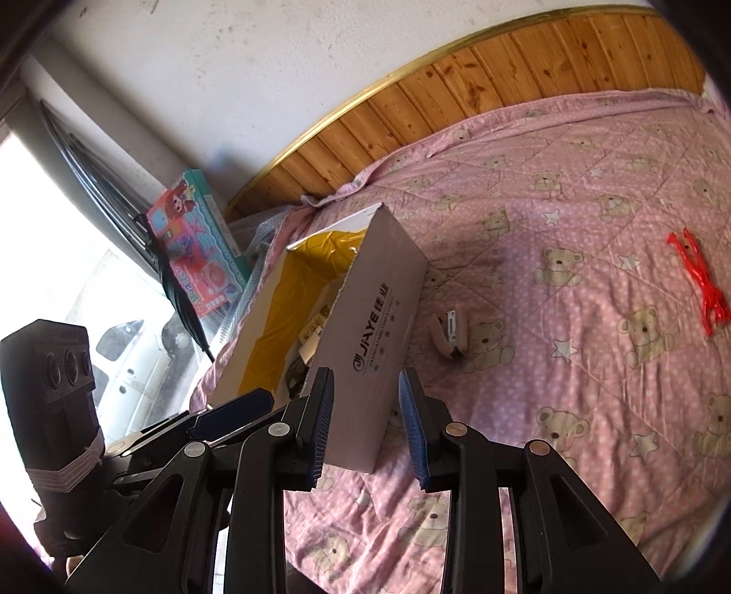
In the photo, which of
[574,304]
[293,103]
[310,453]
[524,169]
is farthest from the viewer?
[293,103]

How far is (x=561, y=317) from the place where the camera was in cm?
23.1

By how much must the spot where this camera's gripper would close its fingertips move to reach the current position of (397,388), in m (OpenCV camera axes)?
(0.041, 0.063, 0.189)

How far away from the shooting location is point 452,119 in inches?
19.96

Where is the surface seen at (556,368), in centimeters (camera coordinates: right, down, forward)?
(18.0, 6.0, 21.0)

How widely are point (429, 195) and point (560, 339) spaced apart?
0.384 meters

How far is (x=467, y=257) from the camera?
0.366 metres

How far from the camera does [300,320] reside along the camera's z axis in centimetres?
49.9

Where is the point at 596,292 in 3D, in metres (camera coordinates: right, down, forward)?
(0.240, -0.011, 0.213)

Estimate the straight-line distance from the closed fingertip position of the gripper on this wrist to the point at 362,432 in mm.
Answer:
168

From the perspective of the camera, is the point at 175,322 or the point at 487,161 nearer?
the point at 487,161

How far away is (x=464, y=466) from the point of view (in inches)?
2.46

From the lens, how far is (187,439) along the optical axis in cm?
13.9

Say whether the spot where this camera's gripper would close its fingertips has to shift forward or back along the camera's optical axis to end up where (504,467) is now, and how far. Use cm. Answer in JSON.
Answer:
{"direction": "back", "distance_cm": 6.6}

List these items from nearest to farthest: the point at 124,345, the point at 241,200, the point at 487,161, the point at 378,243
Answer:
1. the point at 378,243
2. the point at 487,161
3. the point at 241,200
4. the point at 124,345

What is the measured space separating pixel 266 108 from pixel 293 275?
525 millimetres

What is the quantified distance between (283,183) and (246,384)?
69.7 centimetres

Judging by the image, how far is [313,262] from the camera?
0.505m

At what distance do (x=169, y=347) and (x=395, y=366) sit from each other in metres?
4.465

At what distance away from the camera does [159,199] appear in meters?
0.801

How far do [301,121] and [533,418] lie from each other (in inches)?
31.56

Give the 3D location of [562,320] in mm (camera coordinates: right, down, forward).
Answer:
(200, 17, 229)

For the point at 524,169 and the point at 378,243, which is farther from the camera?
the point at 524,169

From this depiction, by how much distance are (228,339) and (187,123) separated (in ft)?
2.551

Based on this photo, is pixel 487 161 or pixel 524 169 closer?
pixel 524 169

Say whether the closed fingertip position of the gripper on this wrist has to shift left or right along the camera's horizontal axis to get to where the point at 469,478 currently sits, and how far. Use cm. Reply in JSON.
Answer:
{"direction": "right", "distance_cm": 2.6}

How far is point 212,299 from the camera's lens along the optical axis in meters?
0.925
